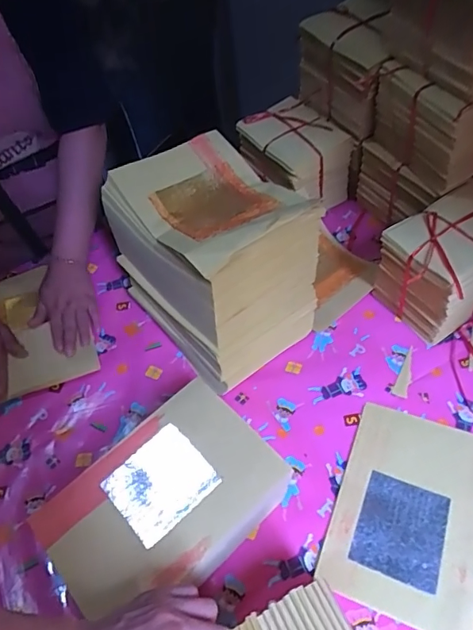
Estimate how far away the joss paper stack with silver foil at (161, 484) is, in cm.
49.3
